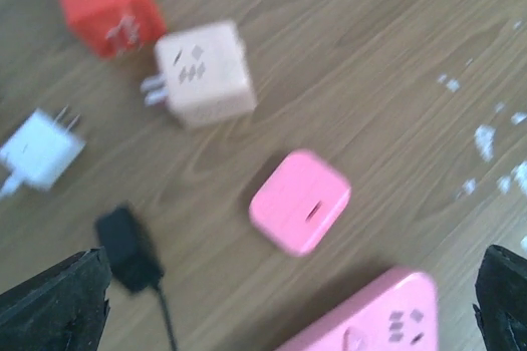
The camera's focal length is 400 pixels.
To grasp the small pink square block, what opening width is needed? Use a full sentence.
Answer: Side to side, the width of the small pink square block is about 2.2 inches.
Estimate the distance from the camera to the small pink square block. Use a full sentence.
Answer: Relative to the camera, the small pink square block sits at a depth of 11.3 inches.
closer to camera: the white charger or the black plug? Use a full sentence.
Answer: The white charger and the black plug differ in depth, and the closer of them is the black plug.
